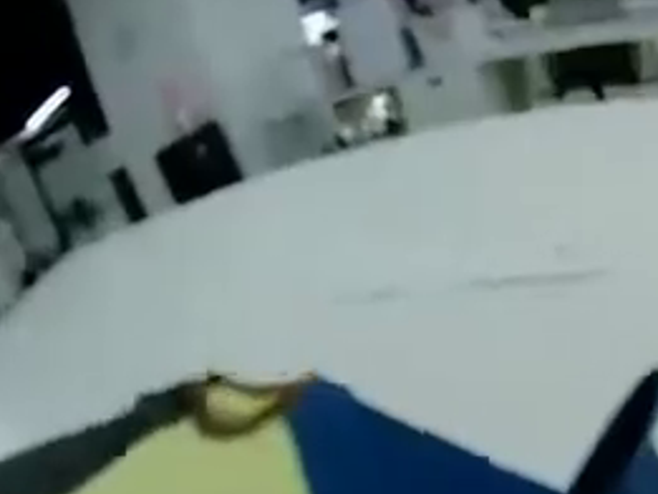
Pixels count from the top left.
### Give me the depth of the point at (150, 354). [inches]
24.4 inches.

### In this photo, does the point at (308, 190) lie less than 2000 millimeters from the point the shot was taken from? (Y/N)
Y.

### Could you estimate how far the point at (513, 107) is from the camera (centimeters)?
253.3 centimeters.

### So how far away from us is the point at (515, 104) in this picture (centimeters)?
255.9 centimeters.

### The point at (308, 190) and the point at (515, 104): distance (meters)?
1.958 meters.

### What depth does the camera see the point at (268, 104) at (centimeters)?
302.3 centimeters.

